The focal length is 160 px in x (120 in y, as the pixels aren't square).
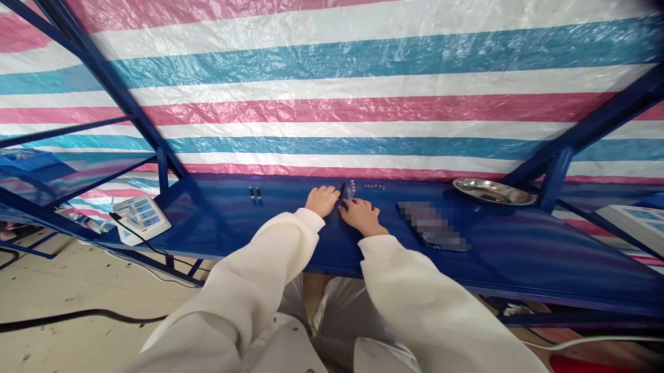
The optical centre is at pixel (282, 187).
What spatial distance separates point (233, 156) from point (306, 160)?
27.3 centimetres

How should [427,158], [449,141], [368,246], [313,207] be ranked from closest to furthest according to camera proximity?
[368,246] < [313,207] < [449,141] < [427,158]

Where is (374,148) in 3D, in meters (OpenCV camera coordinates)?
(0.291, -0.164, 0.519)

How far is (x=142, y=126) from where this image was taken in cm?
51.8

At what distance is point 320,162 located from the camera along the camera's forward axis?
567mm

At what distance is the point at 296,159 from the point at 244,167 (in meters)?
0.213

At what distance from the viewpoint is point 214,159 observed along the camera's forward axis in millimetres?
630

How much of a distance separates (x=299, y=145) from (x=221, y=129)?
26.6cm

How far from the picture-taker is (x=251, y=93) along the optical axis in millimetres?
447

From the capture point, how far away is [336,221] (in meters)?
0.421

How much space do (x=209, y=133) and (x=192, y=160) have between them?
0.166 meters

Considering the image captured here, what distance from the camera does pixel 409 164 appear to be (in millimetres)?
545

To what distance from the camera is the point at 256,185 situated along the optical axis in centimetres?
68.5

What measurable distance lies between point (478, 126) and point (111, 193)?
5.464 feet

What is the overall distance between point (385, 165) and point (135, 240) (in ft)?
2.448

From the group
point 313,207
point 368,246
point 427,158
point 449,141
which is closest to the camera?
point 368,246

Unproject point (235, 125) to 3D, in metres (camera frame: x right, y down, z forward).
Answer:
(-0.148, -0.259, 0.526)

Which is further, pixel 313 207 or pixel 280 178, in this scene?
pixel 280 178

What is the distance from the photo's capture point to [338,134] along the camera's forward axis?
501 mm

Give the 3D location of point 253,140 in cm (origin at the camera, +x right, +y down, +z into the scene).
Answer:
(-9.6, -20.8, 55.7)

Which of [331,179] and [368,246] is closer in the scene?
[368,246]

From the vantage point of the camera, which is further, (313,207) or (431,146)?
(431,146)

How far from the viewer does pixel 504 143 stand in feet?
1.469
